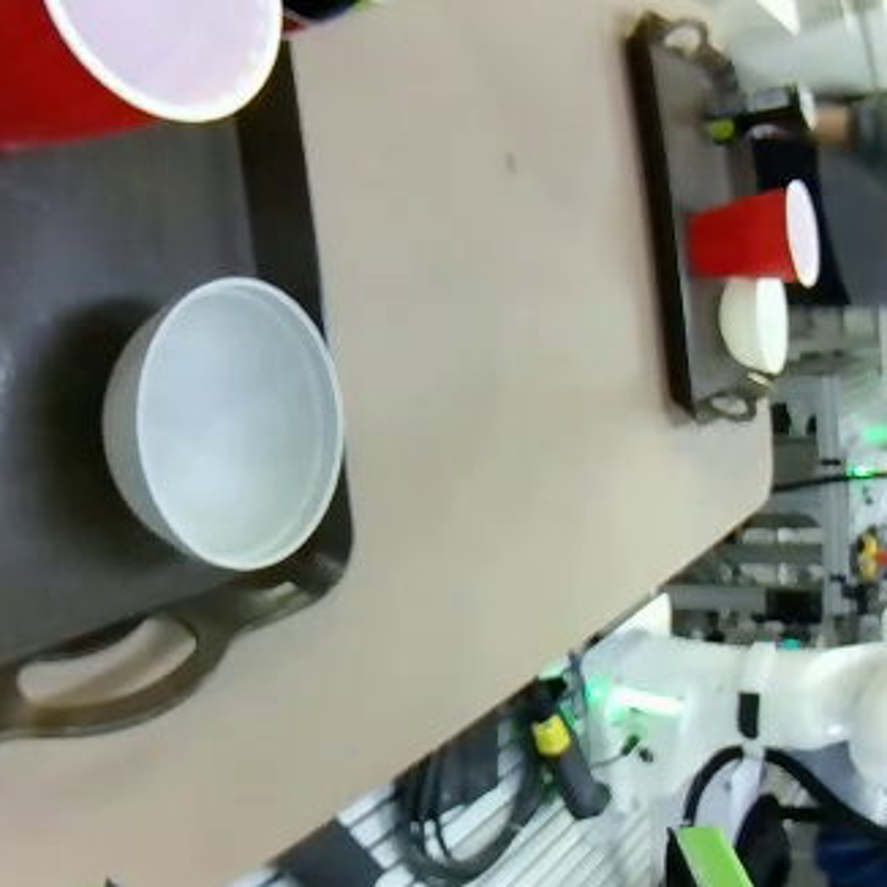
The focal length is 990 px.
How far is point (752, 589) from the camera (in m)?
3.21
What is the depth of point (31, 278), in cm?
37.2
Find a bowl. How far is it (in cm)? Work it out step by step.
Location: (221, 395)
Edge pixels: (223, 278), (223, 567)
Size in the image = 567 − 278 = 289 px
Physical size ≈ 11.6 cm
Depth = focal length × physical size ÷ size in the image = 990 × 11.6 ÷ 289 = 39.7 cm
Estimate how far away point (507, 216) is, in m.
0.68
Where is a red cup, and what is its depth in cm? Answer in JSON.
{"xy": [126, 9], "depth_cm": 32.3}
